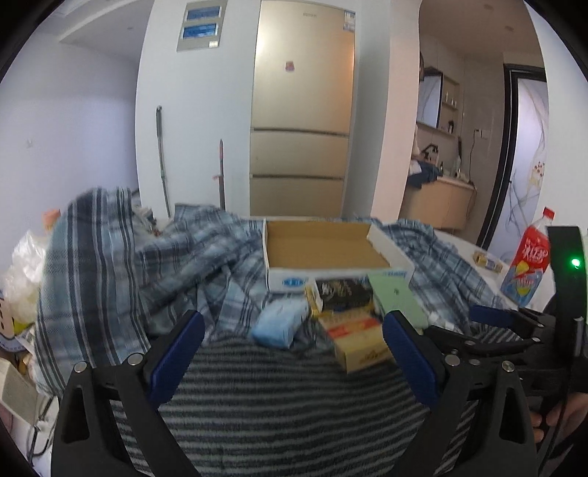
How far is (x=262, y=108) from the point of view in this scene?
95.7 cm

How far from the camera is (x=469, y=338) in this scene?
11.6cm

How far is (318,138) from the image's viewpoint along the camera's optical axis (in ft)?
3.521

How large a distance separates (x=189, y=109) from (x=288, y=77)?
825 mm

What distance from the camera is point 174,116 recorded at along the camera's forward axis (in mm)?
1268

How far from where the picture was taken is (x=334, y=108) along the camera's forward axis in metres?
1.001

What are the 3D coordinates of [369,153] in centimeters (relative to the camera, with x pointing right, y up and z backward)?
(51.0, 64.2, -138.0)

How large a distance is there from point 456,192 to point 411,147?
1.963 feet

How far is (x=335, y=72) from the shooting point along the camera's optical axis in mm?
896

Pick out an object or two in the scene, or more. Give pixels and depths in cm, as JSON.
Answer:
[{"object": "white table", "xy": [467, 246], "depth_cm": 53.5}, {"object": "cardboard box", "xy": [323, 250], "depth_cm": 44.1}]

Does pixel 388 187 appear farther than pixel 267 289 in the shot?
Yes

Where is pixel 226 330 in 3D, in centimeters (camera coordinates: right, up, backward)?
(-8.1, -10.0, -25.1)

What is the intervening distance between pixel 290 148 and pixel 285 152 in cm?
3.1

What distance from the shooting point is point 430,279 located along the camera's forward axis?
374mm

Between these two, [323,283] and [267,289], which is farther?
[267,289]

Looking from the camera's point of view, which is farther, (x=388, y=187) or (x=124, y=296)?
(x=388, y=187)

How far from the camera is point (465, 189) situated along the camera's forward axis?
140.9 centimetres

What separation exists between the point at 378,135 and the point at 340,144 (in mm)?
351
